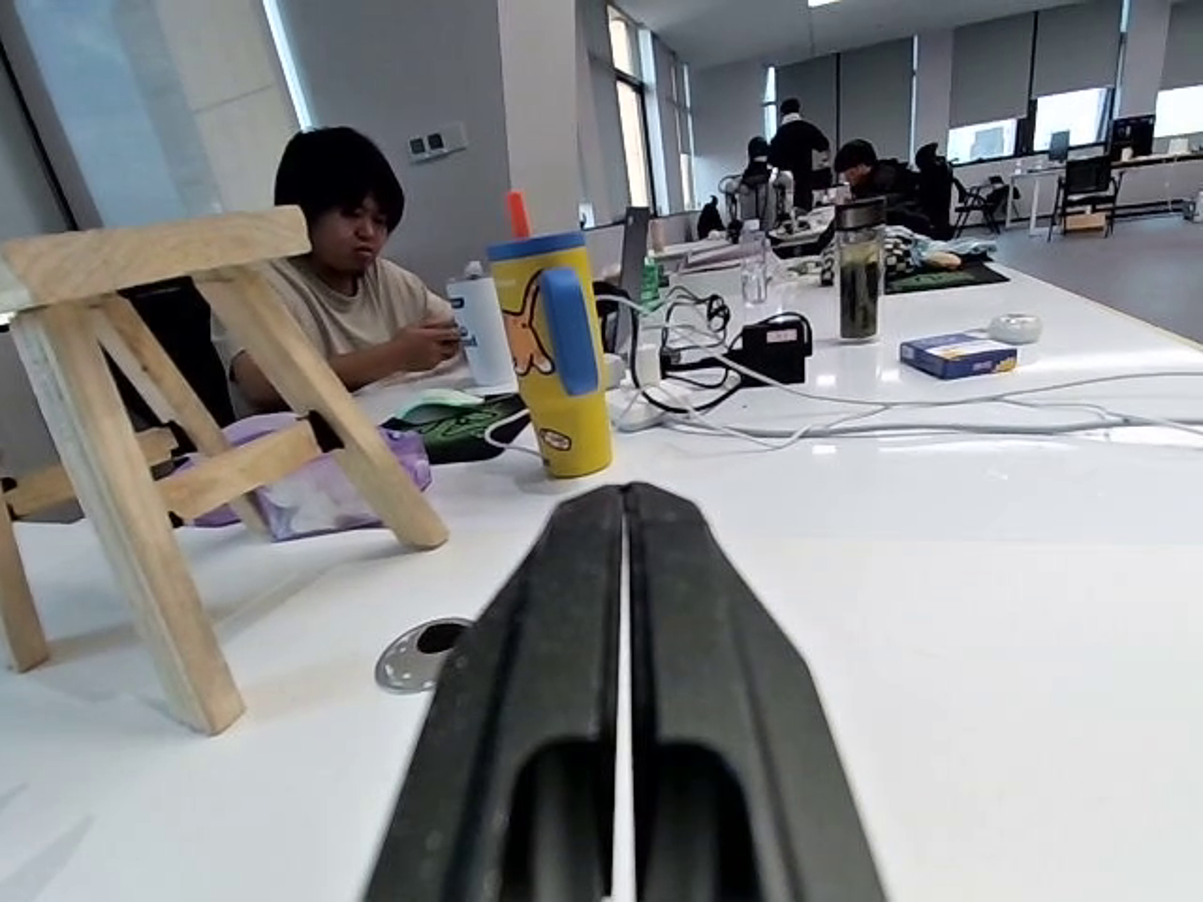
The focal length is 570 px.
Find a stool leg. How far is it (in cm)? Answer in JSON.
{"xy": [57, 339], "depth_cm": 22.3}
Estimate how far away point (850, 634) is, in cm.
28.1
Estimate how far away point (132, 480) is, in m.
0.25
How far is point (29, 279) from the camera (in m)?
0.21
